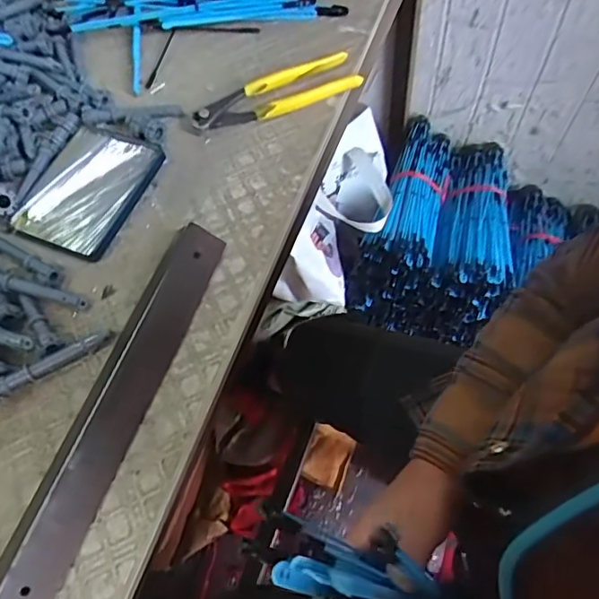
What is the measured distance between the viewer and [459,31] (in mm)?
795

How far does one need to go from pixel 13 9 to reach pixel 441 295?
2.299 ft

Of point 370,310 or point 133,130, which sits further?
point 370,310

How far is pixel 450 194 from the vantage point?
91.1 centimetres

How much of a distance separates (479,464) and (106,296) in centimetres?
31.3

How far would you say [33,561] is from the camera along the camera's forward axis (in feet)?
1.125

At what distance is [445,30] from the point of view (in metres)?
0.804

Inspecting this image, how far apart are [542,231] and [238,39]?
2.062 feet

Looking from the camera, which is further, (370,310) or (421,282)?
(370,310)

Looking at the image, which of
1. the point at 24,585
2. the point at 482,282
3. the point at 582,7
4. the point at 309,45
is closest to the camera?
the point at 24,585

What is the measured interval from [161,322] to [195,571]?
75.6 cm

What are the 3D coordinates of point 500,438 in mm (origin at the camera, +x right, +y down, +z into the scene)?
(121, 83, 324)

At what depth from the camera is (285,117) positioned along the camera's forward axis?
0.510m

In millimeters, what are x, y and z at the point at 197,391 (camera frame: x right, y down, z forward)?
(-76, 69, 403)

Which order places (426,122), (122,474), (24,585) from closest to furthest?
(24,585) < (122,474) < (426,122)

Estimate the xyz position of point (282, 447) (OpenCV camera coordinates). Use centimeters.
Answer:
(-3.3, 28.1, 103.0)

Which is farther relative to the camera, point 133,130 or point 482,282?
point 482,282

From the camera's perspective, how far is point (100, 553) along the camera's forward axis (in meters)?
0.359

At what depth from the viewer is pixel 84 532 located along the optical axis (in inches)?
14.32

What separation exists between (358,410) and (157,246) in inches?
24.52

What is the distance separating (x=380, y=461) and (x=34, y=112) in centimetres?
78.2

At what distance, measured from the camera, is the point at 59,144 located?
0.506 meters

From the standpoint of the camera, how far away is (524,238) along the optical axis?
37.09 inches
